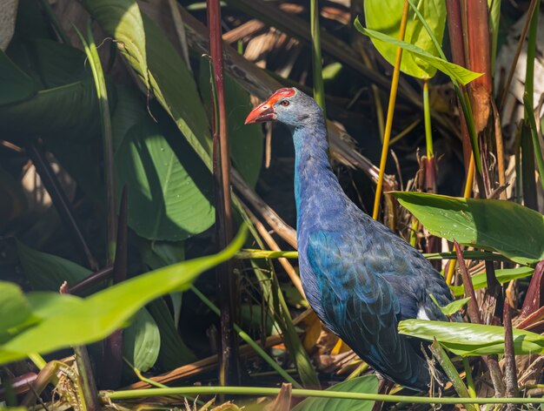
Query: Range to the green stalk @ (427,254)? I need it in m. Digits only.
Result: 1.34
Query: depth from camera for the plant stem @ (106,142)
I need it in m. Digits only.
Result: 1.32
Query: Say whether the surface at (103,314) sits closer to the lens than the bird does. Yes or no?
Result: Yes.
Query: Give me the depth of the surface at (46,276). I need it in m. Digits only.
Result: 1.36
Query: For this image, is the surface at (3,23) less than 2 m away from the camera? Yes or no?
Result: Yes.
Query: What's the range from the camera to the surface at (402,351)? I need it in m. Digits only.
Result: 1.28
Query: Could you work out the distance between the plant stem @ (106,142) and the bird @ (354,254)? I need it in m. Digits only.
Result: 0.32
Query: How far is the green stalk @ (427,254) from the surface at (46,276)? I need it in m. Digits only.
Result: 0.46
